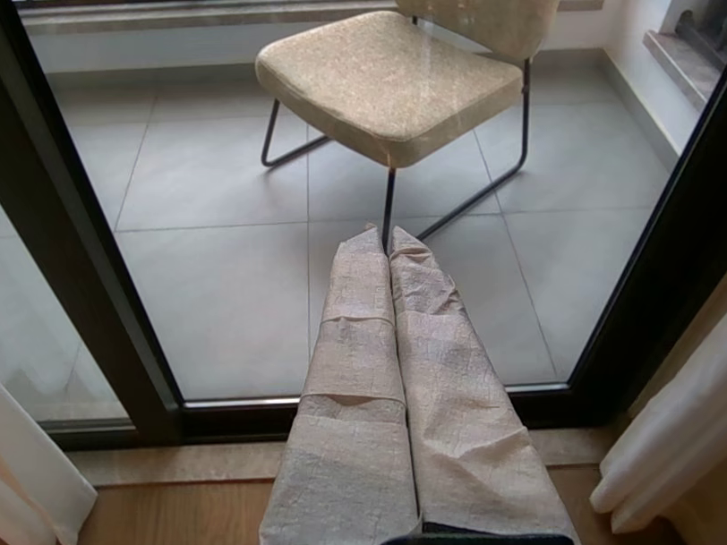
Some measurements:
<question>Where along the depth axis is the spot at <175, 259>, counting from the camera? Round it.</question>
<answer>142 cm</answer>
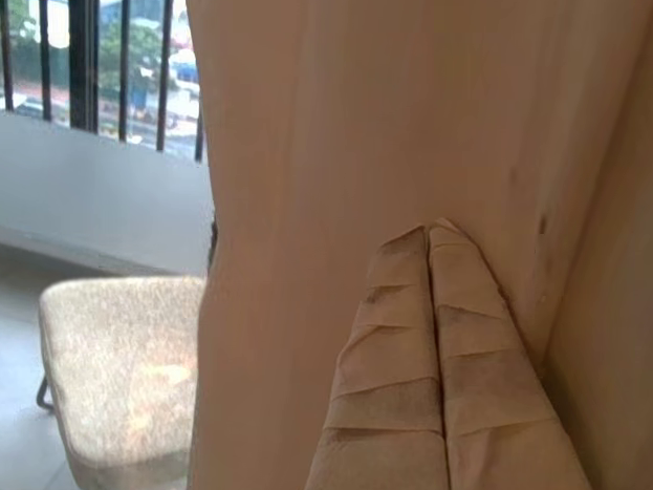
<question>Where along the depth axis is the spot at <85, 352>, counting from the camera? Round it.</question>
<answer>132 cm</answer>
